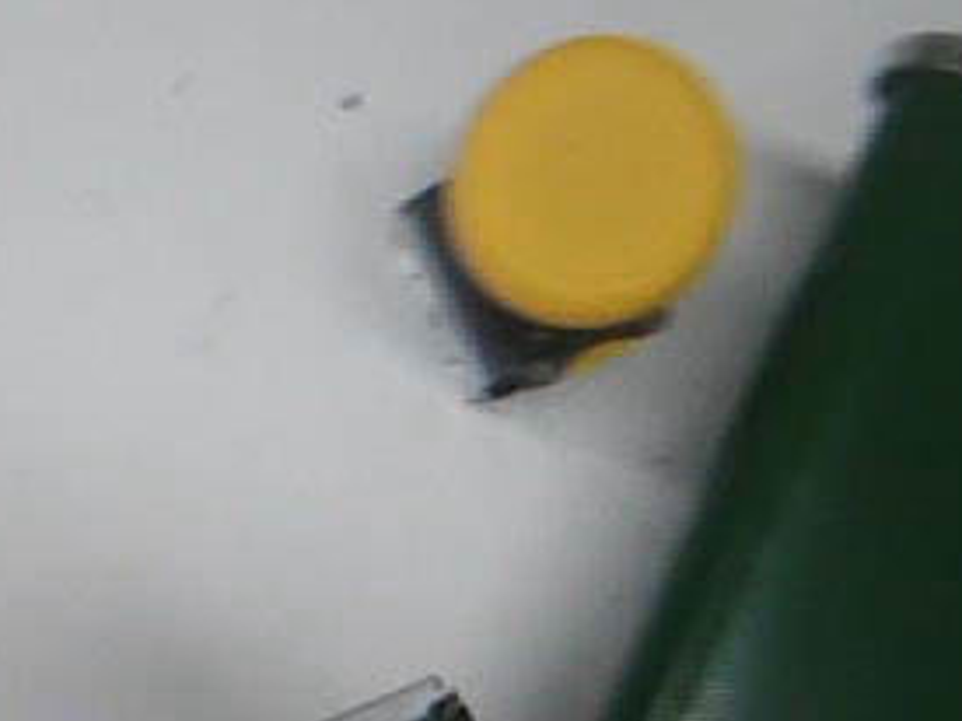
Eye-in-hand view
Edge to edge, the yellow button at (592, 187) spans 4.0 centimetres.
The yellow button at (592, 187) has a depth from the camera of 23.0 centimetres.
